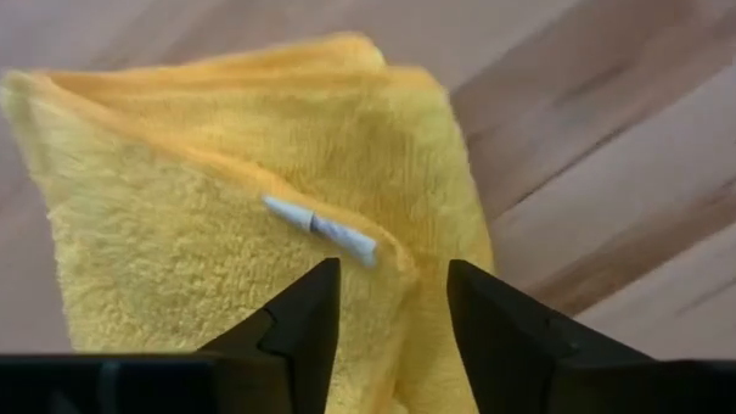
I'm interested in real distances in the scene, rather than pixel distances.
Prompt: Based on this photo, what's the distance between the point at (x=333, y=320) and the point at (x=256, y=194)? No need to be exact.
Response: approximately 5 cm

Prompt: Based on this photo, what's the distance between the point at (x=389, y=273) and the point at (x=262, y=175)? No need to be exact.
Response: approximately 5 cm

Prompt: Based on this photo, what's the distance between the point at (x=264, y=287) and the point at (x=658, y=207)? No need to be exact.
Response: approximately 13 cm

Prompt: Checking: how far is the point at (x=85, y=88) from my camera right now? No need to be exact.
Response: approximately 13 cm

Prompt: Is the gap between the camera and the point at (x=264, y=287) smaller than 20 cm? Reply YES or NO.
Response: YES

Prompt: Is the point at (x=262, y=175) nearer the camera than the point at (x=333, y=320), or is it the reverse?
Response: the point at (x=333, y=320)

